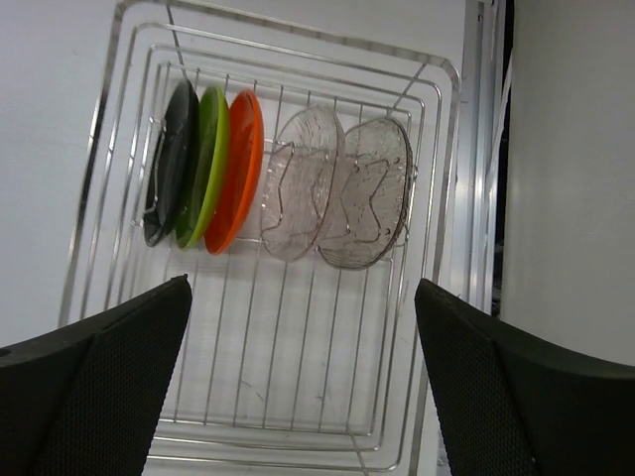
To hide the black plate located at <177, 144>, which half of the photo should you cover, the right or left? left
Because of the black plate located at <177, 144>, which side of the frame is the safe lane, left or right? right
